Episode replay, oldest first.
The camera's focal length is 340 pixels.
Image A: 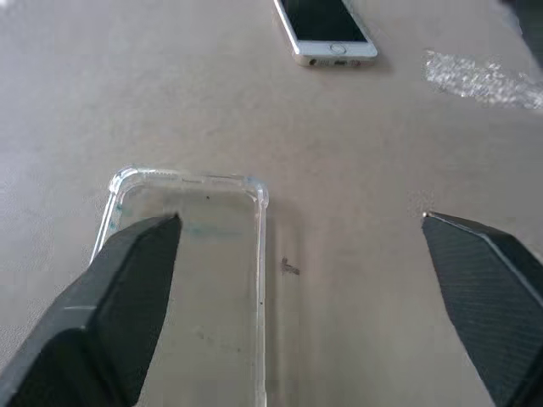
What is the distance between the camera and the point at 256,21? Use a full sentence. The camera is separated from the point at 256,21 by 0.224 metres.
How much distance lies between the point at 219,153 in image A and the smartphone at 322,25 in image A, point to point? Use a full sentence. Between the point at 219,153 in image A and the smartphone at 322,25 in image A, the distance is 0.132 metres.
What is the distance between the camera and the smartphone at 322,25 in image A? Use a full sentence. The depth of the smartphone at 322,25 in image A is 0.223 metres.
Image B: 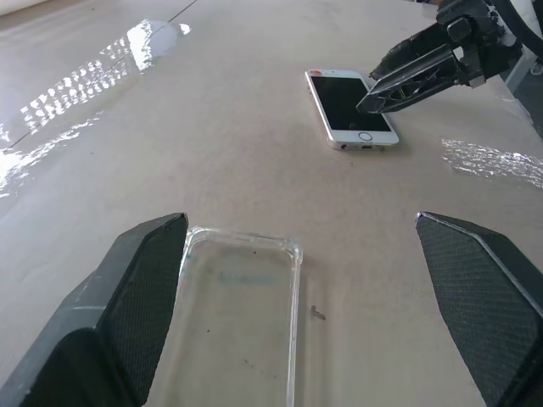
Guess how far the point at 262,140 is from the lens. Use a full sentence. The depth of the point at 262,140 is 0.248 metres.
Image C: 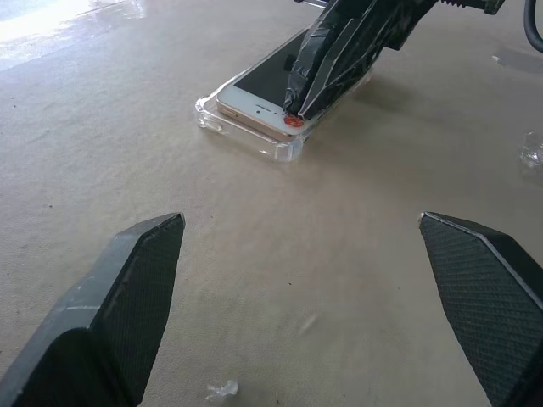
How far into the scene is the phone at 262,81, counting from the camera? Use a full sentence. The scene depth at the phone at 262,81 is 0.183 metres.
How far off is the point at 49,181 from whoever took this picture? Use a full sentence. The camera is separated from the point at 49,181 by 0.135 metres.
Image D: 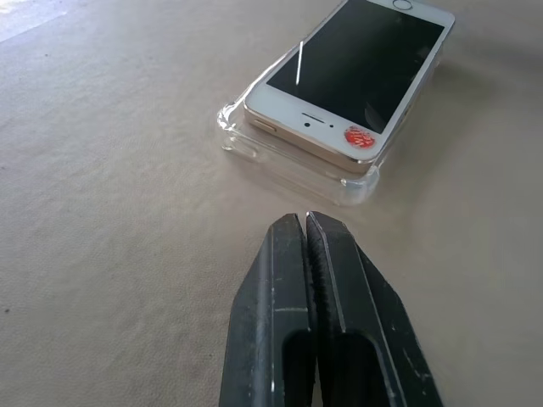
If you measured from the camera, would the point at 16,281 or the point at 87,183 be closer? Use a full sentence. Looking at the point at 16,281 and the point at 87,183, the camera sits closer to the point at 16,281.
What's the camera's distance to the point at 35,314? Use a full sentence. Judging by eye, the point at 35,314 is 0.082 metres from the camera.
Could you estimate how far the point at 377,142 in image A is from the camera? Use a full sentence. The image puts the point at 377,142 in image A at a depth of 0.176 metres.
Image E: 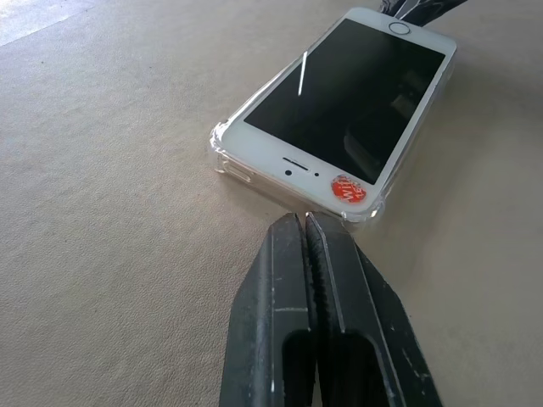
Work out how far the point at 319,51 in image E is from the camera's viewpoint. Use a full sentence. The point at 319,51 in image E sits 0.145 metres from the camera.
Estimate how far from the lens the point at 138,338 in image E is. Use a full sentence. From the lens, the point at 138,338 in image E is about 0.081 metres away.
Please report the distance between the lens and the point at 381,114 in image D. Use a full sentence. The point at 381,114 in image D appears at a camera distance of 0.124 metres.
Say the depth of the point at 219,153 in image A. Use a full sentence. From the lens, the point at 219,153 in image A is about 0.155 metres away.
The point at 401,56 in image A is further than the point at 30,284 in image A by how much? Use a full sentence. With the point at 30,284 in image A set to zero depth, the point at 401,56 in image A sits at 0.115 metres.
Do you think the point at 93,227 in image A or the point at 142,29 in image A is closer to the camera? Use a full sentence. Comparing how far the point at 93,227 in image A and the point at 142,29 in image A are from the camera, the nearer is the point at 93,227 in image A.
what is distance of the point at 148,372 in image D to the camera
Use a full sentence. The scene depth at the point at 148,372 in image D is 0.078 metres.
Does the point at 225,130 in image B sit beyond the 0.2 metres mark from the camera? Yes.
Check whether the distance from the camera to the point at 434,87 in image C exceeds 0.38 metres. No.
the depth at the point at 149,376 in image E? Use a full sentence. The point at 149,376 in image E is at a depth of 0.077 metres.
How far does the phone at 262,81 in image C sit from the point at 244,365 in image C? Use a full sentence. The segment joining the point at 244,365 in image C and the phone at 262,81 in image C has a length of 0.143 metres.
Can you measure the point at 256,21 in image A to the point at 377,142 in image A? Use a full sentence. Measured point to point, the point at 256,21 in image A and the point at 377,142 in image A are 0.122 metres apart.
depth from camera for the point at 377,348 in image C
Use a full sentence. The scene depth at the point at 377,348 in image C is 0.103 metres.
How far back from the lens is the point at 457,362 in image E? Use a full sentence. The image puts the point at 457,362 in image E at a depth of 0.085 metres.
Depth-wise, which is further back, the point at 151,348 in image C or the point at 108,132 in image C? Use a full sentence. Given the point at 151,348 in image C and the point at 108,132 in image C, the farther one from the lens is the point at 108,132 in image C.
